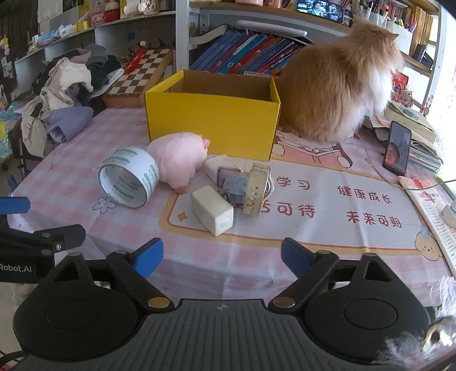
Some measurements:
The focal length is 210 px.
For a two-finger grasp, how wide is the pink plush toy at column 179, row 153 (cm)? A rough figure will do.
8 cm
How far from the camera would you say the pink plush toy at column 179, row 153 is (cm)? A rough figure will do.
29 cm
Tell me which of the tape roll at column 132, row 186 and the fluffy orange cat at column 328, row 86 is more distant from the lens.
the fluffy orange cat
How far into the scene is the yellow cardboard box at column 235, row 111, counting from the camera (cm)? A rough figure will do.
33 cm
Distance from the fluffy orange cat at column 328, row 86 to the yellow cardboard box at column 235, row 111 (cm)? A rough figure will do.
25 cm
